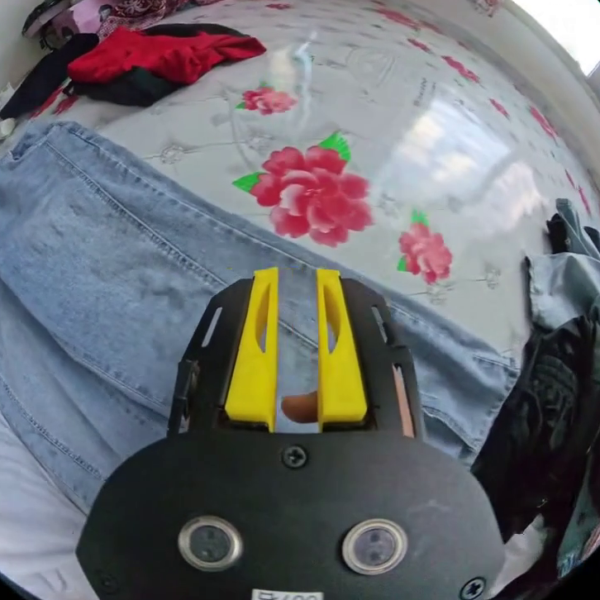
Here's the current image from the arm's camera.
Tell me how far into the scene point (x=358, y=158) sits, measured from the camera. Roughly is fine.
Around 10 in.
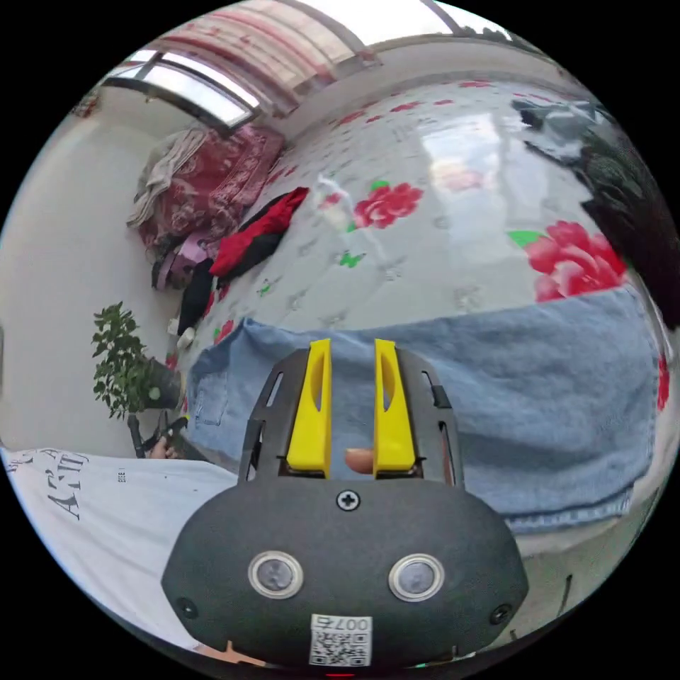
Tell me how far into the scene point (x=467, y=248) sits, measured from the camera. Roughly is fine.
Around 8 in.
